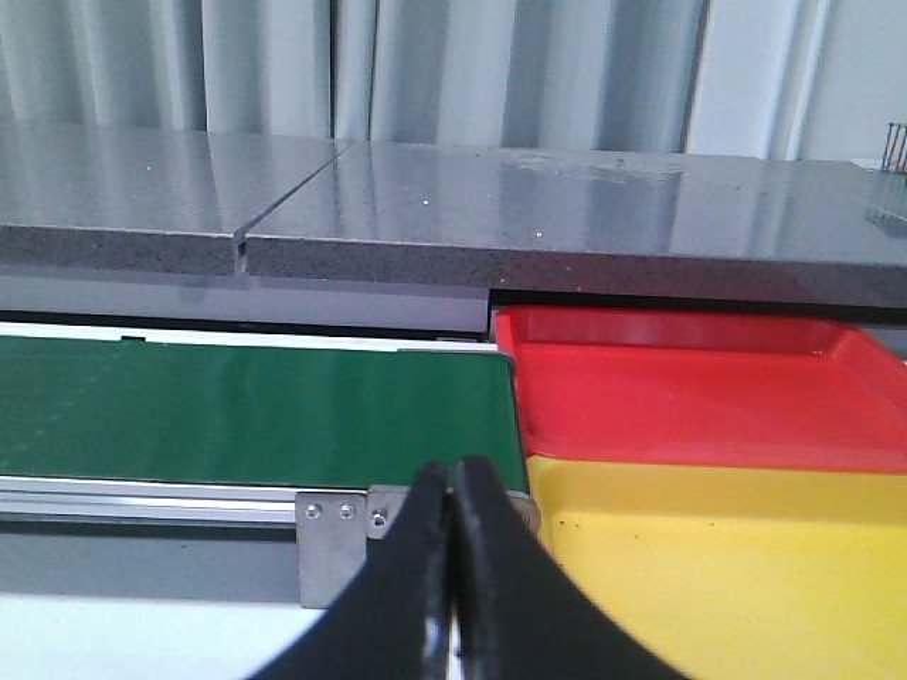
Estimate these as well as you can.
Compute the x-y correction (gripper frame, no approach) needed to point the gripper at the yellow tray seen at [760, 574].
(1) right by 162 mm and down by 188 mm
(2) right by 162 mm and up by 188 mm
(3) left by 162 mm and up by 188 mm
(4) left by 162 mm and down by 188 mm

1

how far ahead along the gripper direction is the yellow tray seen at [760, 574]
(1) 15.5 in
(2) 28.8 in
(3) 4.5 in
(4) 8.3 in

4

